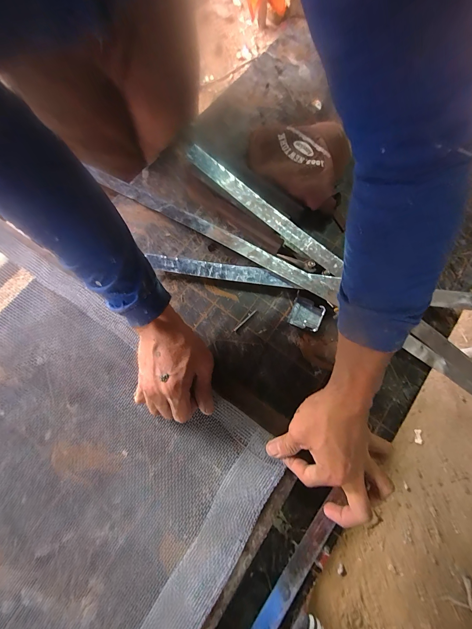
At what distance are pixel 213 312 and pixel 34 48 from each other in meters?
0.45

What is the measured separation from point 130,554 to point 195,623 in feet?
0.36

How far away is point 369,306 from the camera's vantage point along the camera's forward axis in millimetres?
256

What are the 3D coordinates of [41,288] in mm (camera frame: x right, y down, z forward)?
(-300, -39, 419)

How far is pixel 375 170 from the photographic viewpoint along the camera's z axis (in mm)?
214

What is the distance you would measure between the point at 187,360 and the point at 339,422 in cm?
18.8

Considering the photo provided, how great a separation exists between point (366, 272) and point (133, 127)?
22.72 inches

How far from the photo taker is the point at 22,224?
0.914 ft

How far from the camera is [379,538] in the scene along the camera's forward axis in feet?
2.93

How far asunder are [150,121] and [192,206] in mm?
206

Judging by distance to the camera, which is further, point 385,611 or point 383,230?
point 385,611

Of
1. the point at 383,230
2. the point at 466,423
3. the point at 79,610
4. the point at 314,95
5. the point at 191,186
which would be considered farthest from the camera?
the point at 466,423

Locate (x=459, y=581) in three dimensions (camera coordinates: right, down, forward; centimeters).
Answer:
(71.6, 85.4, 87.0)

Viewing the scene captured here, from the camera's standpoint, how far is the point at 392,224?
8.79 inches

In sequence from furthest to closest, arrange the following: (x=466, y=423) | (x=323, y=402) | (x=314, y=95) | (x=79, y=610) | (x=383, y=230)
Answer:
(x=466, y=423) > (x=314, y=95) > (x=79, y=610) > (x=323, y=402) > (x=383, y=230)

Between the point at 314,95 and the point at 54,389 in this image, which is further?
the point at 314,95

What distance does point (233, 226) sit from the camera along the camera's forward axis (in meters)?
0.48

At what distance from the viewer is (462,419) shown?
101.0cm

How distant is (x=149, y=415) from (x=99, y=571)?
19.4 centimetres

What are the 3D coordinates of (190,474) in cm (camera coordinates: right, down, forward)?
(-6.3, 22.3, 37.9)

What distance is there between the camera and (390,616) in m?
0.84

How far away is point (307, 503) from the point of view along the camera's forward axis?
14.77 inches

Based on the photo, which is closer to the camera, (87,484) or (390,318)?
(390,318)
